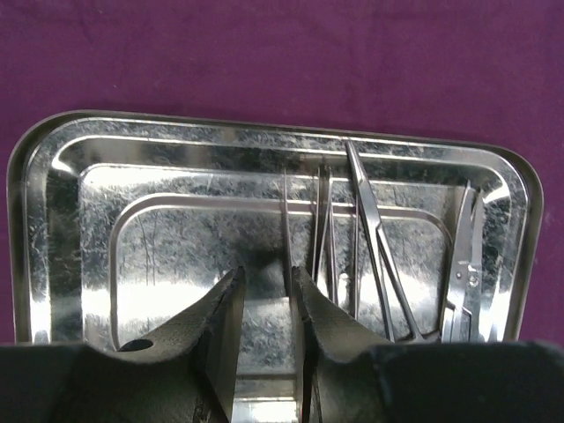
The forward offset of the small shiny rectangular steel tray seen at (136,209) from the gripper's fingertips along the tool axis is 2.9cm.
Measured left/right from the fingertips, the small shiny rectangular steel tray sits 6.3cm to the left.
